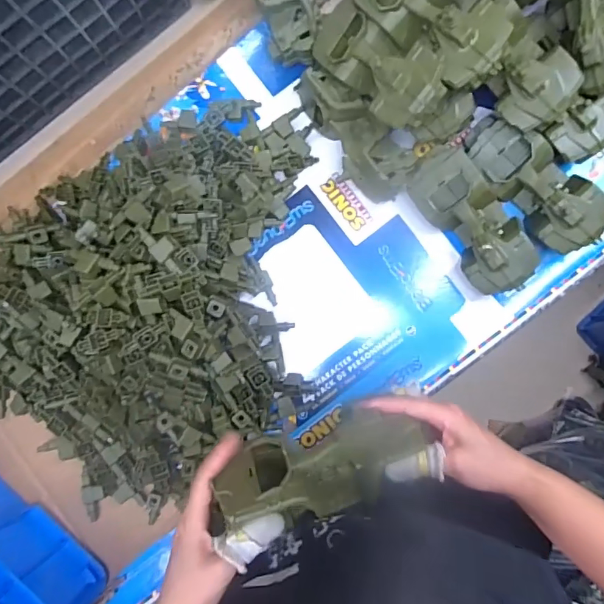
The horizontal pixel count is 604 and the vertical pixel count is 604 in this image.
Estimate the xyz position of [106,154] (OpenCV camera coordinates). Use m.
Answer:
(-0.255, -0.192, 0.615)

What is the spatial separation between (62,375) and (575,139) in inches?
25.68

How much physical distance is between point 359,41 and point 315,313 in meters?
0.63

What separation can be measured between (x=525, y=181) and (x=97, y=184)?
52.3 cm

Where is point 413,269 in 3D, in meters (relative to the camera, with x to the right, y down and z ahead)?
(0.143, -0.042, 0.596)

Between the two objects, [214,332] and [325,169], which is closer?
[214,332]

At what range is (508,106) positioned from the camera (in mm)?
496

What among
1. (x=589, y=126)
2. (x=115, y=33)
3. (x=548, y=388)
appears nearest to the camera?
(x=589, y=126)

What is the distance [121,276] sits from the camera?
1.718ft

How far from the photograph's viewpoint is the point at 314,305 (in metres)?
1.06

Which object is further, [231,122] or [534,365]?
[534,365]

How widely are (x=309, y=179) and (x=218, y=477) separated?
1.254 feet

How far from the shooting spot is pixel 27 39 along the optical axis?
49.6cm

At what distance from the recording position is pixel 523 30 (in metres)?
0.51

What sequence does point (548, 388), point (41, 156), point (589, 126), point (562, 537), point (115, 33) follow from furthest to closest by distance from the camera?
point (548, 388) → point (41, 156) → point (115, 33) → point (589, 126) → point (562, 537)

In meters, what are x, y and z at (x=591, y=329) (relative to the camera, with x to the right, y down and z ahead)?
(0.783, 0.073, 1.239)

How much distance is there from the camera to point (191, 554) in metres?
0.35

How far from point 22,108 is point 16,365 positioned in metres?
0.31

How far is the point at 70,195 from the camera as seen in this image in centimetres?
59.7

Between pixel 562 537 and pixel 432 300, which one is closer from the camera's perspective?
pixel 562 537

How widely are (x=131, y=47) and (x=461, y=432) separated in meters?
0.60

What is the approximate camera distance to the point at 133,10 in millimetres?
551

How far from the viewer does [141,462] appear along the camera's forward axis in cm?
57.0
